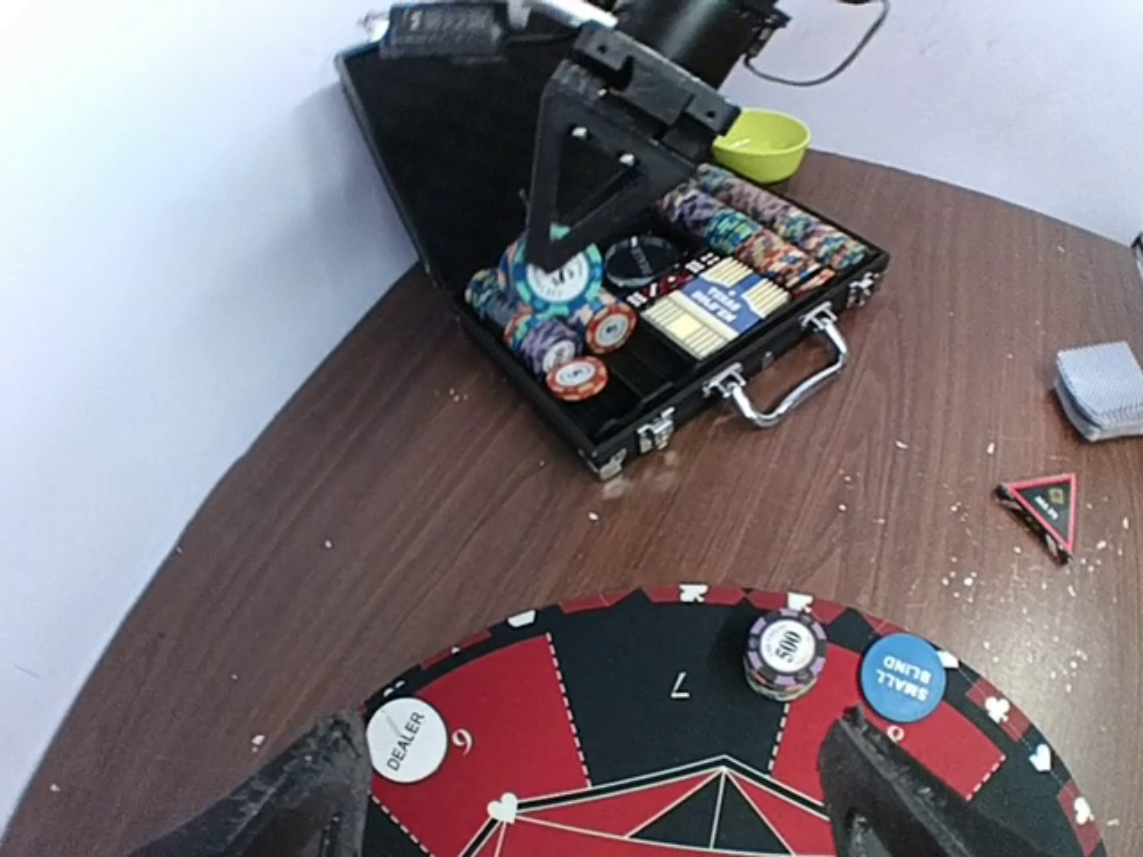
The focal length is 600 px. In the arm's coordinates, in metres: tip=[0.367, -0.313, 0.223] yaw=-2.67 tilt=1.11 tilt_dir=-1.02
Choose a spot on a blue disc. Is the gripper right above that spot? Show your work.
Blue disc: pixel (902, 670)
Spot straight below the gripper: (672, 816)
Error right in the image ≈ 0.126 m
Error up in the image ≈ 0.062 m
Image right, in the arm's axes = (cos(yaw), sin(yaw)) = (cos(-2.67), sin(-2.67)) = (-0.891, -0.454)
Image up, in the arm's axes = (-sin(yaw), cos(yaw)) = (0.454, -0.891)
Move = error right × image right + error up × image up = 0.126 × (-0.891, -0.454) + 0.062 × (0.454, -0.891) = (-0.084, -0.112) m
Target = tip + move = (0.367, -0.313) + (-0.084, -0.112) = (0.283, -0.425) m
Length of the move = √((-0.084)² + (-0.112)²) = 0.140 m
Lined up (within 0.02 m)? 0.140 ≥ 0.02, so no
